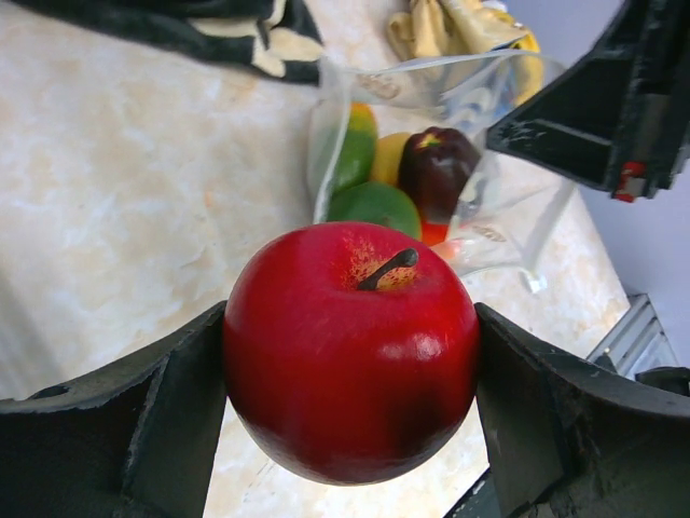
Q: Based on this photo, what's the distance between the spot at column 124, row 67 and the spot at column 591, row 193? (in mm) Tell me briefly.
A: Approximately 737 millimetres.
Q: Work out whether the spot at column 32, row 218 or the spot at column 228, row 175 is the more distant one. Answer in a sentence.
A: The spot at column 228, row 175 is the farther one.
Q: Let me know whether the spot at column 77, row 427 is farther from the camera than 200 millimetres. (yes/no)
A: No
